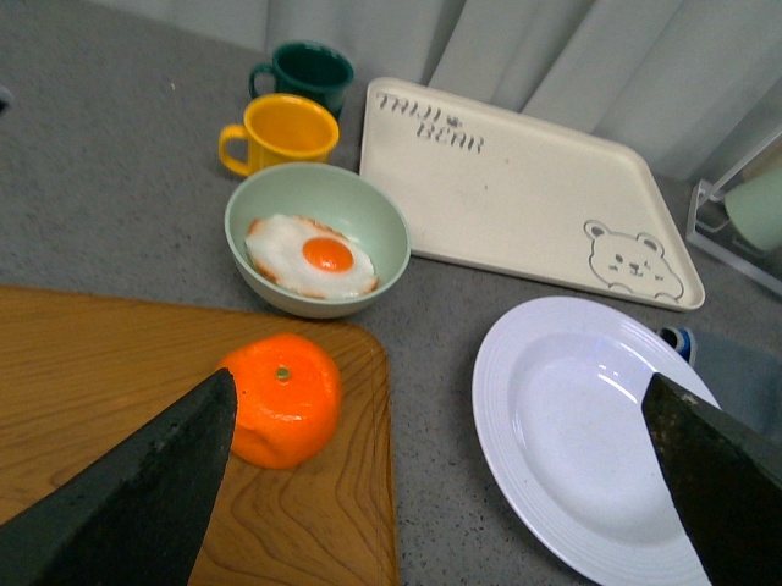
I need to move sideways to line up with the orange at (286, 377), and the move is 6.4 centimeters left.
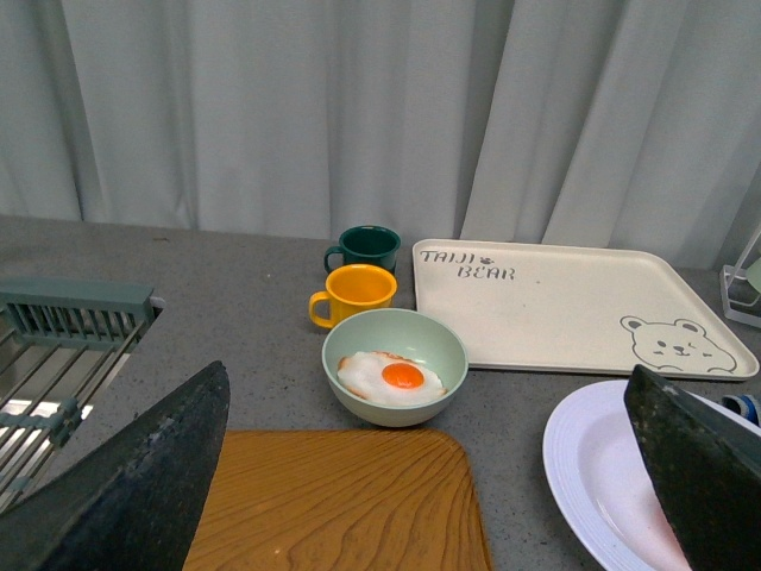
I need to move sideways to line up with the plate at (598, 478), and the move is 17.2 centimeters right.
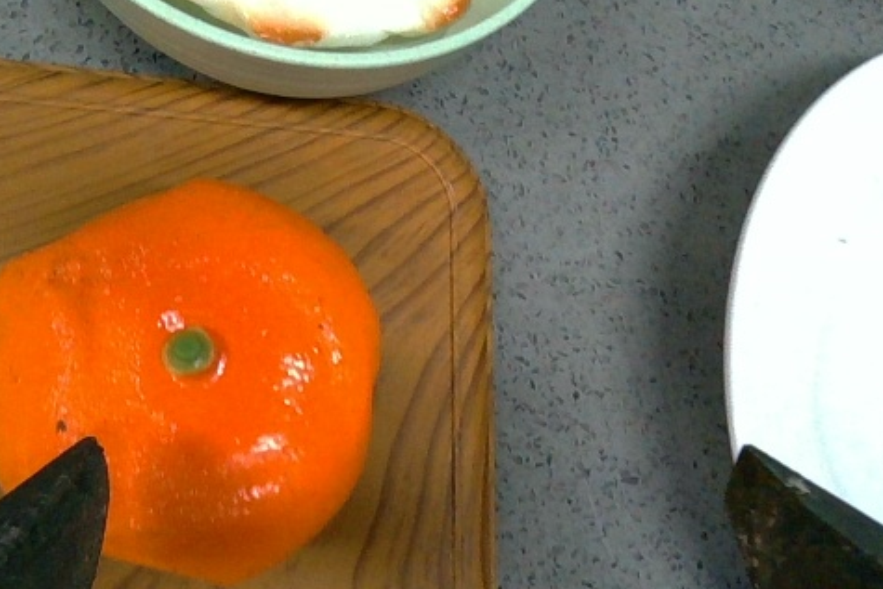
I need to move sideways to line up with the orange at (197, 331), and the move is 3.3 centimeters left.
